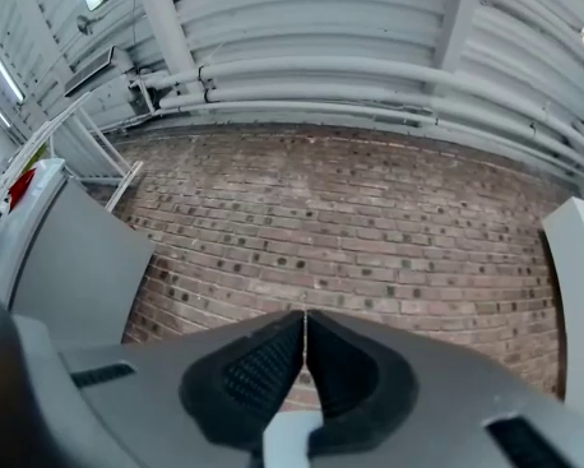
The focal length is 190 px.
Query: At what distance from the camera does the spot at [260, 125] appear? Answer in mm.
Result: 1245 millimeters
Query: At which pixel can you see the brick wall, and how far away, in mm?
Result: [408, 254], 738 millimeters
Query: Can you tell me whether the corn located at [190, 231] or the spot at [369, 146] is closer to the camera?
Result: This photo doesn't show any corn.
